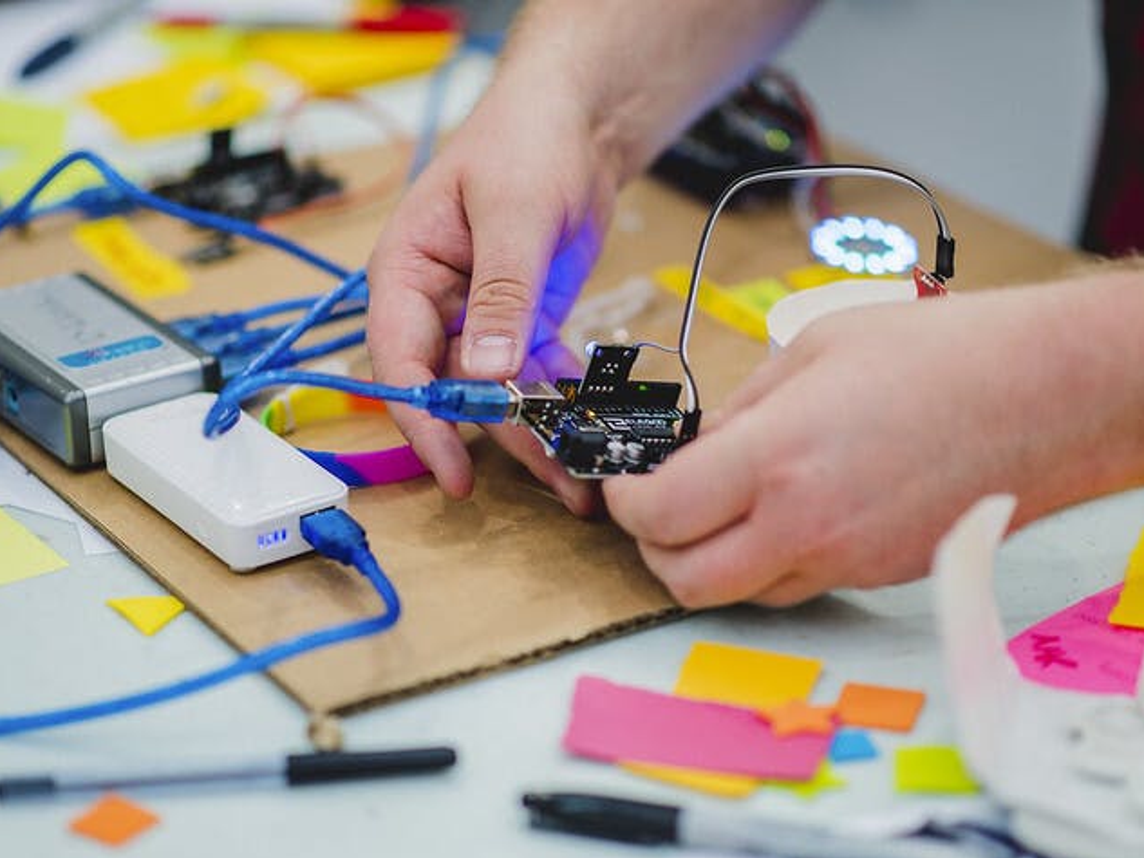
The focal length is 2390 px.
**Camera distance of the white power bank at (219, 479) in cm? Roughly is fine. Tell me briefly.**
The white power bank at (219, 479) sits 75 centimetres from the camera.

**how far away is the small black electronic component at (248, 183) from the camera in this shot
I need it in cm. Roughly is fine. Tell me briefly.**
The small black electronic component at (248, 183) is at a depth of 99 centimetres.

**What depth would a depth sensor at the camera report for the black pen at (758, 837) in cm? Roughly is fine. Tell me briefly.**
From the lens, the black pen at (758, 837) is about 65 centimetres away.

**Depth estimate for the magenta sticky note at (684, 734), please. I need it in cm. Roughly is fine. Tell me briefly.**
The magenta sticky note at (684, 734) is at a depth of 69 centimetres.

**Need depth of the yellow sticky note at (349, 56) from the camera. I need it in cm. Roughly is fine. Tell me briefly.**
Along the camera's viewing axis, the yellow sticky note at (349, 56) is 114 centimetres out.

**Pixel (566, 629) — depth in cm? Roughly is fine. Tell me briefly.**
The camera is separated from pixel (566, 629) by 72 centimetres.

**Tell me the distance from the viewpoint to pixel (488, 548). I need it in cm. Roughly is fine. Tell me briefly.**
Pixel (488, 548) has a depth from the camera of 76 centimetres.

